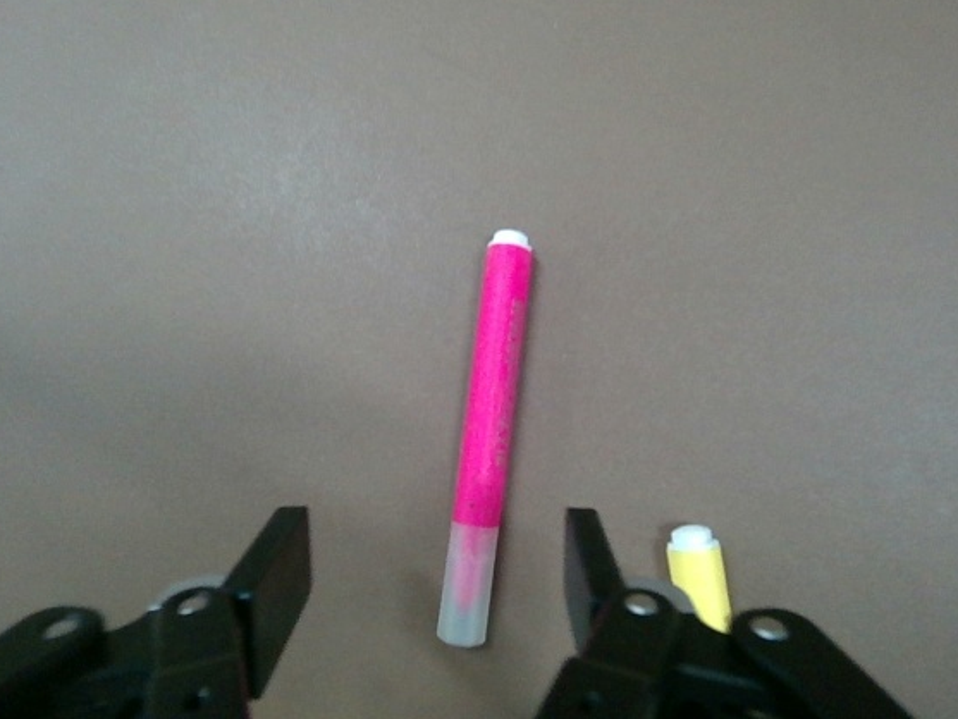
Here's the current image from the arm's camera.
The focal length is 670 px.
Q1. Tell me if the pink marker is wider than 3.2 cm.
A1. nope

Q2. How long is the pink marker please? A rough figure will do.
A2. approximately 13 cm

